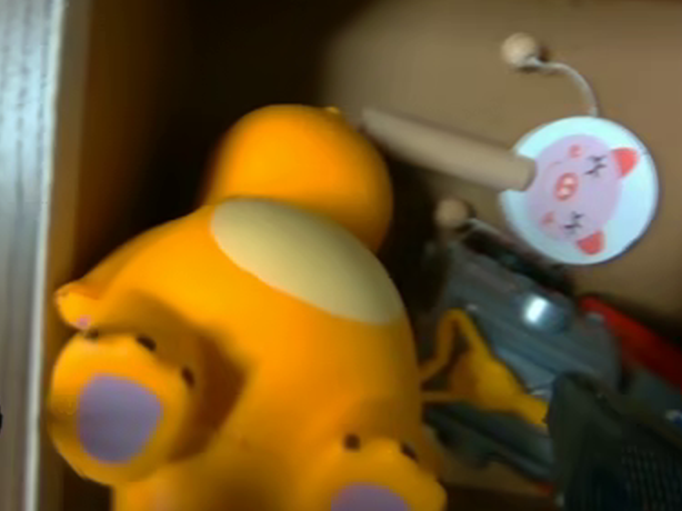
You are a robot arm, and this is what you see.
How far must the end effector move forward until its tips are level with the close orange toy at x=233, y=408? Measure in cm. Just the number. 1.2
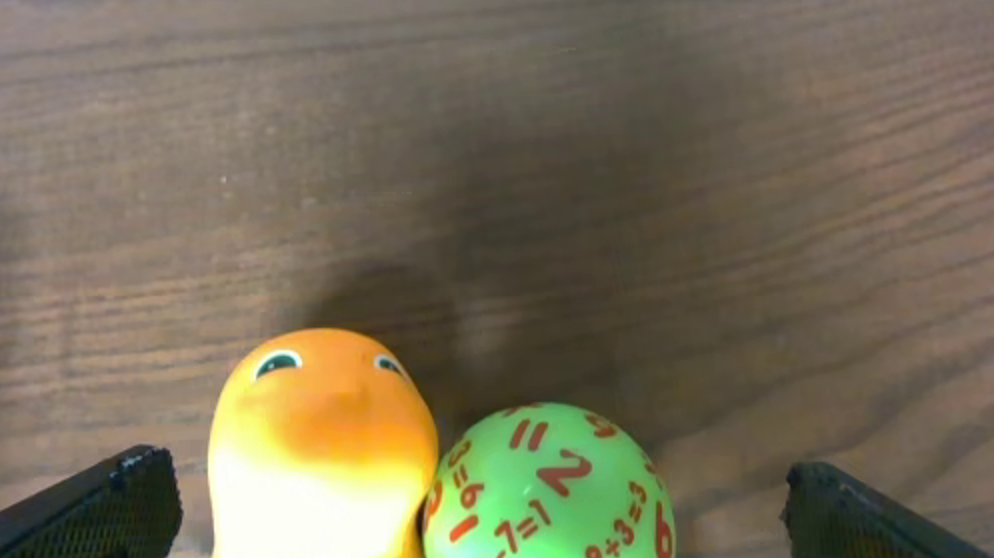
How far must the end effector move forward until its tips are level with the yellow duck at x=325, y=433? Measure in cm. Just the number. 5.1
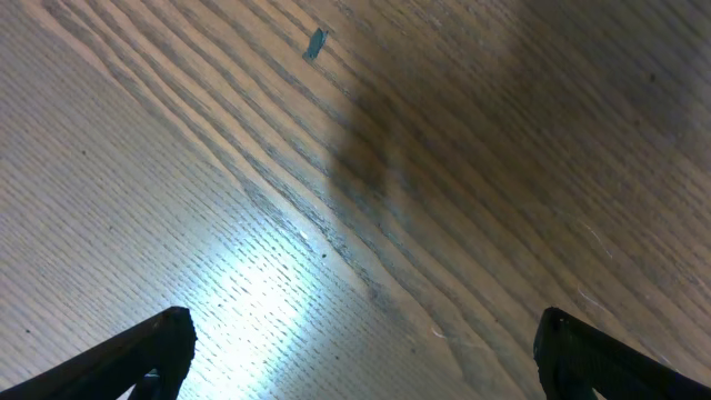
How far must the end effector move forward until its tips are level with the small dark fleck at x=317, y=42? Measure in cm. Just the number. 10.8
